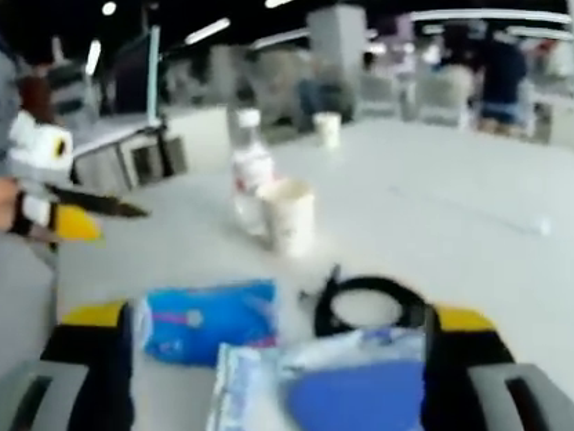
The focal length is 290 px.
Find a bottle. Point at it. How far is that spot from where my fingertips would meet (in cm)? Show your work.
Where the fingertips would meet: pixel (299, 296), depth ~ 12.8 cm
Bottle: pixel (253, 158), depth ~ 38.7 cm
Forward = object depth - fingertip depth = 38.7 - 12.8 = 25.9 cm
Right of the fingertips ~ -4.0 cm
Down from the fingertips ~ -8.0 cm
Total distance = sqrt(forward**2 + right**2 + down**2) = sqrt(25.9**2 + (-4.0)**2 + (-8.0)**2) = 27.4 cm
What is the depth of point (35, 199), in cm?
21.4
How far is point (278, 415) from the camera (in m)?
0.158
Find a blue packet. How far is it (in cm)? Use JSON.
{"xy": [182, 323], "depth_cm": 24.7}
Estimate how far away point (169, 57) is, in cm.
429.7
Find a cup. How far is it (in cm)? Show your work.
Pixel: (283, 232)
Edges: (283, 180), (298, 254)
Size in pixels = sqrt((298 - 283)**2 + (254 - 180)**2) = 76 px
Real size ~ 10.1 cm
Depth = focal length * real size / size in pixels = 290 * 10.1 / 76 = 38.5 cm
